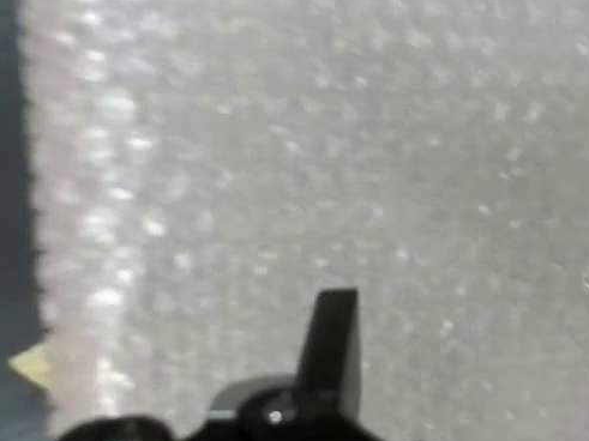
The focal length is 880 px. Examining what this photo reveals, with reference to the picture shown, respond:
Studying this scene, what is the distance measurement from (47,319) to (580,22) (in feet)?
0.642

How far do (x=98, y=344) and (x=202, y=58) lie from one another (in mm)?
92

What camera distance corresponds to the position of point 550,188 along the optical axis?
0.914 feet

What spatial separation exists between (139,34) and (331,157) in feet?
0.228

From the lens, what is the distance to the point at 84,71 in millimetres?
281

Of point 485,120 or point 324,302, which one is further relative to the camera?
point 485,120

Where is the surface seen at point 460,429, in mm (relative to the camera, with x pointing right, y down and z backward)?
(52, 65, -269)

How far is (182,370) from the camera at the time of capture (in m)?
0.268

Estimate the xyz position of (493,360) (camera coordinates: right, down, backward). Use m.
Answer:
(0.063, 0.044, -0.272)

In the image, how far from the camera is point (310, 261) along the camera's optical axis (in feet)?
0.899

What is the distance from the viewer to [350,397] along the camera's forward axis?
137 mm

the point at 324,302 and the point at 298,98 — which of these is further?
the point at 298,98

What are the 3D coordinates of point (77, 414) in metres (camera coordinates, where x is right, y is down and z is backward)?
(-0.062, 0.057, -0.271)

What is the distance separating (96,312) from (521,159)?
0.139 m

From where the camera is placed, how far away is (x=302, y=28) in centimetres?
28.2

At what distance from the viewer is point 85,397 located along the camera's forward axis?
0.883 feet

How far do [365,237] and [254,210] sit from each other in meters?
0.035

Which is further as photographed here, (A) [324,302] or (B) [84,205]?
(B) [84,205]

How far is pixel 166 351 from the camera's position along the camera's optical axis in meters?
0.269

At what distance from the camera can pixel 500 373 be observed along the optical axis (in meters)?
0.271

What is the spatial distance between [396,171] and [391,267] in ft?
0.100
